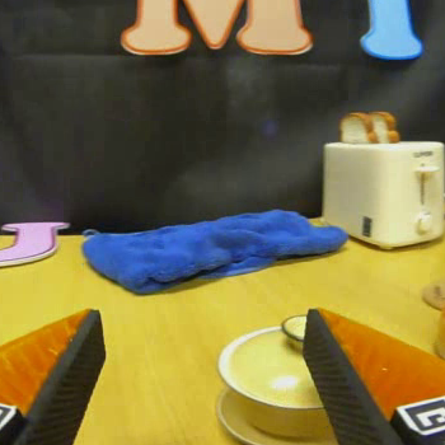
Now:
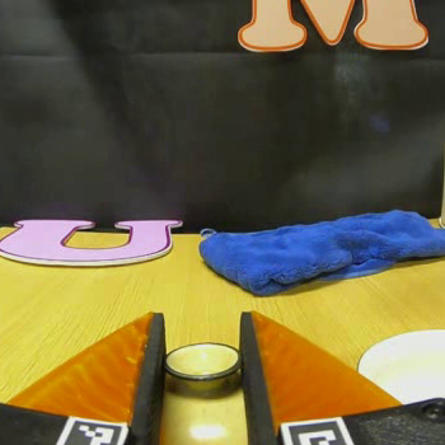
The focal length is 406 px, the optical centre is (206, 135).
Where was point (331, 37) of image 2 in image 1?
[214, 41]
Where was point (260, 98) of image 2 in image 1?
[141, 100]
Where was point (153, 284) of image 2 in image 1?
[37, 284]
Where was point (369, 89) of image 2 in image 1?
[252, 92]
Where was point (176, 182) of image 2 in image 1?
[59, 184]
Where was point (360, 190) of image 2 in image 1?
[241, 190]
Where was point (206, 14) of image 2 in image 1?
[93, 16]
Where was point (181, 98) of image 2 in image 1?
[63, 100]
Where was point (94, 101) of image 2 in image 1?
out of view
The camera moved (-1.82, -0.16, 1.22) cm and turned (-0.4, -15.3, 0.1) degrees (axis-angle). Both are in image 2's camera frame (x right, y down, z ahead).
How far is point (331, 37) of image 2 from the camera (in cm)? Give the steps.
In image 1: (214, 41)
Lens distortion: too large to triangulate
Depth: about 66.3 cm
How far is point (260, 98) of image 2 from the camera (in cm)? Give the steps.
In image 1: (141, 100)
Lens distortion: too large to triangulate
Depth: about 67.9 cm
